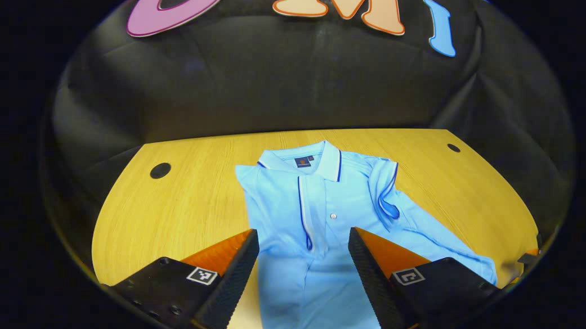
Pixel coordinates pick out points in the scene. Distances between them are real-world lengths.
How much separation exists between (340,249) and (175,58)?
1.669 feet

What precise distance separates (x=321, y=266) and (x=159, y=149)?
0.486 metres

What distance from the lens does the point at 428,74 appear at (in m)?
0.356

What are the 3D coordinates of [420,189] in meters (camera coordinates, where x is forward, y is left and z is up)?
(0.288, -0.250, -0.058)

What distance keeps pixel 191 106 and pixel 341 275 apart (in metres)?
0.468

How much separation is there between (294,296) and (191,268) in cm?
15.3

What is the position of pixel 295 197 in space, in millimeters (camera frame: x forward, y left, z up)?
(286, -4, -61)

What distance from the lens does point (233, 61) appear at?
0.997ft

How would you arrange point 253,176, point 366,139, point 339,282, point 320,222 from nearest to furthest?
1. point 339,282
2. point 320,222
3. point 253,176
4. point 366,139

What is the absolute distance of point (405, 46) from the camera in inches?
11.72

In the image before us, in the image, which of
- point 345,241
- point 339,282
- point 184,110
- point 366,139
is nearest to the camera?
point 339,282

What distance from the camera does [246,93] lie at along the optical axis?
363 millimetres

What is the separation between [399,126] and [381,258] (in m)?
0.545

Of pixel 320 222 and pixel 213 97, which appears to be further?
pixel 213 97

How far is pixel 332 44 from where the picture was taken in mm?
301

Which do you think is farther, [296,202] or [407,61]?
[407,61]

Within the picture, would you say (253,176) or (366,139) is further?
(366,139)

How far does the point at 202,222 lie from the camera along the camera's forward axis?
0.239 metres

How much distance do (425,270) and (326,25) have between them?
1.478ft

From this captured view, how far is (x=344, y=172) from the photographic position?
1.103ft

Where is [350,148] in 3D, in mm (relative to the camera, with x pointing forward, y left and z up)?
(404, -135, 42)

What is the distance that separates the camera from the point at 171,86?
1.010 ft

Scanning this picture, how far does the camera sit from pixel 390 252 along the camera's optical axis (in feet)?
0.309
